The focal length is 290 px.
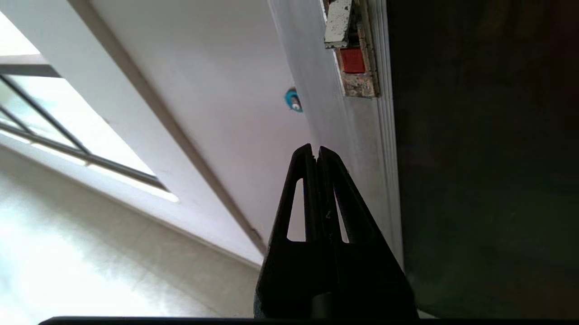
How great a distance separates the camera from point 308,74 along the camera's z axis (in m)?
0.214

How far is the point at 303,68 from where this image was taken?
0.211 metres

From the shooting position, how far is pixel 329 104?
227mm
